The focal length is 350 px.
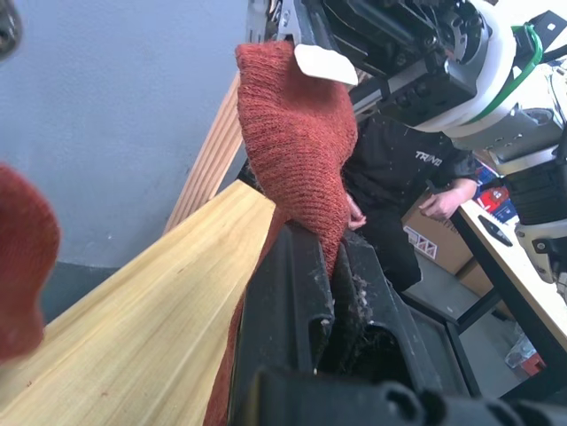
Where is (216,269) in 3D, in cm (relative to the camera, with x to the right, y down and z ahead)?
(-7.7, 6.4, 40.4)

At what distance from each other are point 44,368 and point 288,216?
0.24 meters

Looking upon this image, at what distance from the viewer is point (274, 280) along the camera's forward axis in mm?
66

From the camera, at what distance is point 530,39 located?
0.18 meters

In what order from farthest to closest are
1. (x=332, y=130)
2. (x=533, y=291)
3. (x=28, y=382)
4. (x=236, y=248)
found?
(x=533, y=291) > (x=236, y=248) > (x=28, y=382) > (x=332, y=130)

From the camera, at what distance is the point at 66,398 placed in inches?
8.84

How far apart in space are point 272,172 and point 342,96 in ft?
0.13

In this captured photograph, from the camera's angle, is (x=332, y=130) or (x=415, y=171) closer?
(x=332, y=130)

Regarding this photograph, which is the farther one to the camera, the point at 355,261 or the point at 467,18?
the point at 467,18

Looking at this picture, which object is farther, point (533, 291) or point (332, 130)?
point (533, 291)

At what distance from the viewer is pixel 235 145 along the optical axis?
438 mm

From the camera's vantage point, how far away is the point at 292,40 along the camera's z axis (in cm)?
10.8

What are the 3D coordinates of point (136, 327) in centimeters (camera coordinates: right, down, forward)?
(-12.5, 9.6, 29.6)

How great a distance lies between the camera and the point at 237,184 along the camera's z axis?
0.59m

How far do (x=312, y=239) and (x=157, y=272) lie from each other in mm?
318

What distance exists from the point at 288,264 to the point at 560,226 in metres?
0.23

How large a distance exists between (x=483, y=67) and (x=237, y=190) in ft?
1.46

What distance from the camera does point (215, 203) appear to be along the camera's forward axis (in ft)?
1.69

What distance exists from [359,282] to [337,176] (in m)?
0.03

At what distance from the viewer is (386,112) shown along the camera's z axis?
0.18 metres

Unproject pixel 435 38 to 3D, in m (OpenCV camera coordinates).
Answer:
(0.068, -0.078, 0.153)

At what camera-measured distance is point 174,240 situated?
41.1 cm

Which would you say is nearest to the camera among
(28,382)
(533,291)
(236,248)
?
(28,382)
